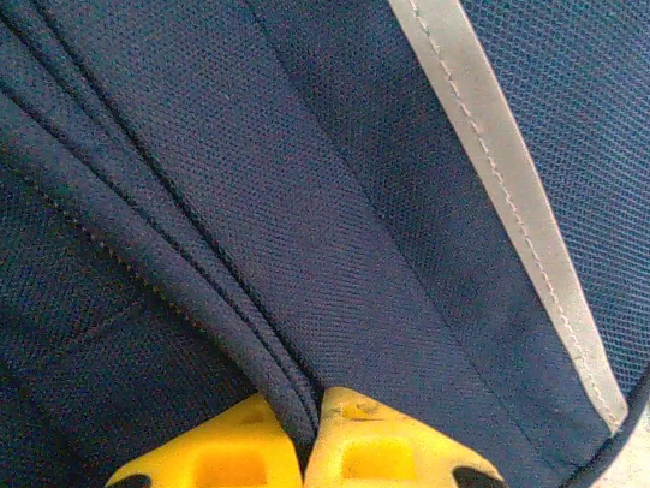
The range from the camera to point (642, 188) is 11.4 centimeters.
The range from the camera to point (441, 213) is 10.4 centimeters.
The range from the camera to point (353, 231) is 9.7 centimeters.
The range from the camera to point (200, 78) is 7.4 centimeters.
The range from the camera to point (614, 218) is 11.4 centimeters.
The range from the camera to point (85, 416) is 8.9 centimeters.
